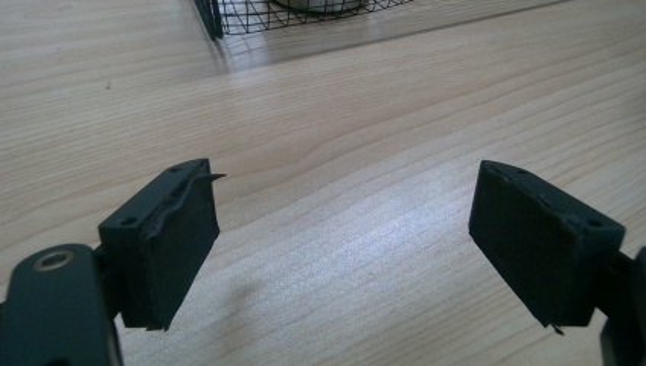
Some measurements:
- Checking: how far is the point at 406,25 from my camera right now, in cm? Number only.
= 24.0
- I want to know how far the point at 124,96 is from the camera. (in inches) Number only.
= 7.1
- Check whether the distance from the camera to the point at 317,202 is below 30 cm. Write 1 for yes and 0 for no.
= 1
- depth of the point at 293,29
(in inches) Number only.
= 8.9
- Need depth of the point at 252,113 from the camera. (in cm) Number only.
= 18.0
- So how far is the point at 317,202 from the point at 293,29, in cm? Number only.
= 13.6
